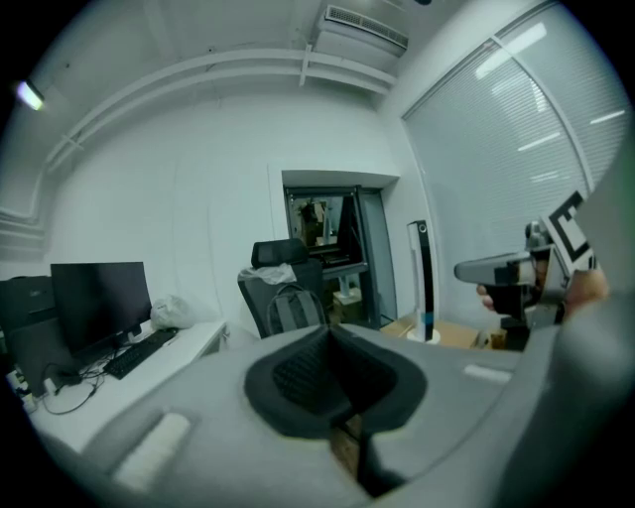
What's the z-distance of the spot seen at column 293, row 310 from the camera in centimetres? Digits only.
69.4
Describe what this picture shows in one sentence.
A fisheye view of a white-walled office with a monitor and keyboard on a desk, a dark office chair, an open black padded case in front, and a hand holding a device at the right.
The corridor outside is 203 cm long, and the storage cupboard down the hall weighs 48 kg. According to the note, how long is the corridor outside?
203 cm
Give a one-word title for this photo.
Office
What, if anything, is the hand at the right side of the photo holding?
It is holding a grey and black gripper-like device with a black-and-white marker on it.
